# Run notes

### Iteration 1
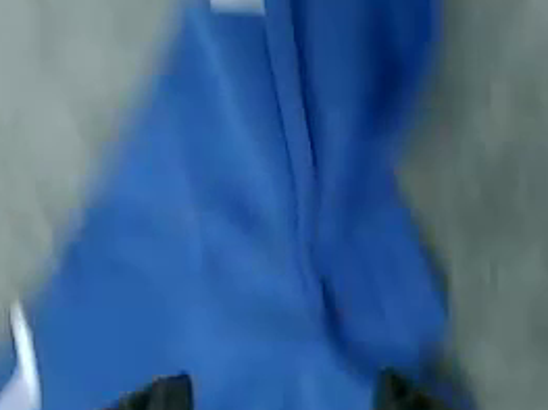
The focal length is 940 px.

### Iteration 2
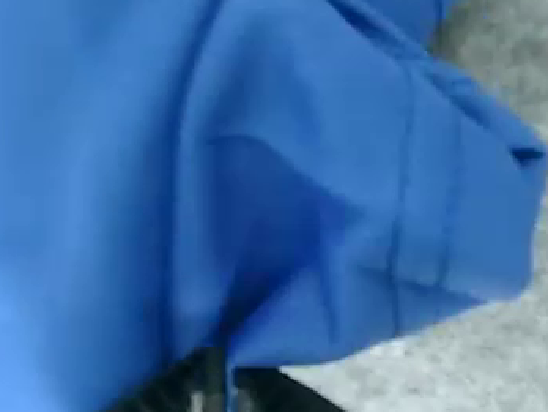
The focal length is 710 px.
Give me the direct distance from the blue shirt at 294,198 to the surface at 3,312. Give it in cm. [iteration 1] Approximately 10.7cm.
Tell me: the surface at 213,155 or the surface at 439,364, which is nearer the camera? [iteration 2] The surface at 213,155 is nearer the lens.
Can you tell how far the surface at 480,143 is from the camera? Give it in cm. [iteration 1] The camera is 28.6cm from the surface at 480,143.
